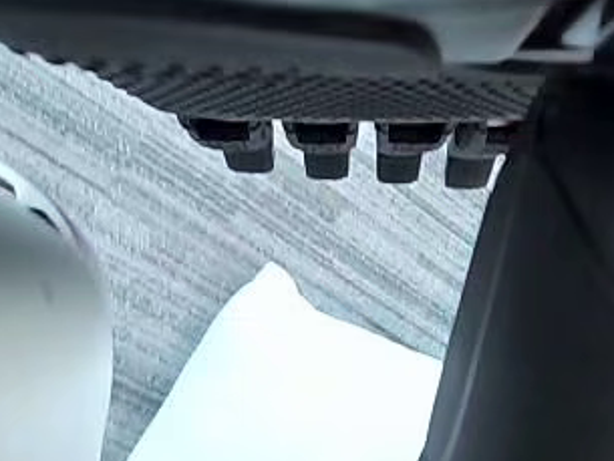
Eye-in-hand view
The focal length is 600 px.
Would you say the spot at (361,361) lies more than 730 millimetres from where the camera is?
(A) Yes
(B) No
B
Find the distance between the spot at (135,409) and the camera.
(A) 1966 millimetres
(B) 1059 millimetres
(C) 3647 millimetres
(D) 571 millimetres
D
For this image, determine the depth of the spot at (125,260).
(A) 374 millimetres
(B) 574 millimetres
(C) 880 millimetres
B
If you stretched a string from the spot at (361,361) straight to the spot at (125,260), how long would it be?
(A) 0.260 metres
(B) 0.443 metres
A
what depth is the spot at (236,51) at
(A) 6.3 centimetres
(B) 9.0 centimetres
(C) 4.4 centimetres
A
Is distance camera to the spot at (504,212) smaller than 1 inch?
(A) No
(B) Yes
A
